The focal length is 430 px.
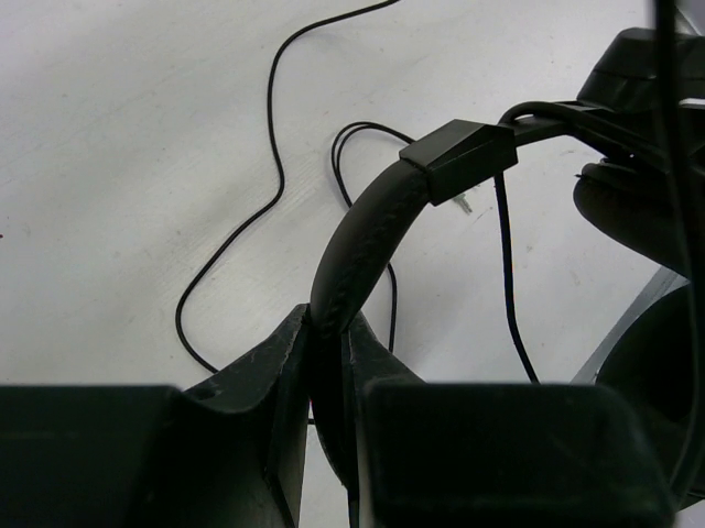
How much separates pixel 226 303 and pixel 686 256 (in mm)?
249

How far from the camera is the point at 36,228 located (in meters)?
0.267

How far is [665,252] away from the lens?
12.0 centimetres

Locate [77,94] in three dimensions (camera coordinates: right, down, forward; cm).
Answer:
(-17.7, -11.6, 28.3)

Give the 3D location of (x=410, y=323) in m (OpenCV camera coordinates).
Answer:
(0.050, 0.042, 0.328)

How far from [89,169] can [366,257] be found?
24.7cm

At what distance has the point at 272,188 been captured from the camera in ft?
1.025

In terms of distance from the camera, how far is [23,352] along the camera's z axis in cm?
25.7

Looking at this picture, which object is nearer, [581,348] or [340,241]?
[340,241]

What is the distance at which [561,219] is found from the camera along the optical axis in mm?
379

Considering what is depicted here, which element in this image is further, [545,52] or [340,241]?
[545,52]

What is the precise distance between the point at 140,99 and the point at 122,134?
0.028 m

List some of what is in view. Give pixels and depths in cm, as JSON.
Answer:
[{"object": "padded black headband", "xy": [369, 238], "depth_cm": 11.2}, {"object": "oval earcups", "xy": [644, 209], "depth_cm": 12.1}]

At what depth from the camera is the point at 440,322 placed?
33.5 cm

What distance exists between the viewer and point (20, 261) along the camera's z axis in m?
0.262

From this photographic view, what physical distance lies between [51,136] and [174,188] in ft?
0.268

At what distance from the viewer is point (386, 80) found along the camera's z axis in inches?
13.75

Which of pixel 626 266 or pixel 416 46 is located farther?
pixel 626 266
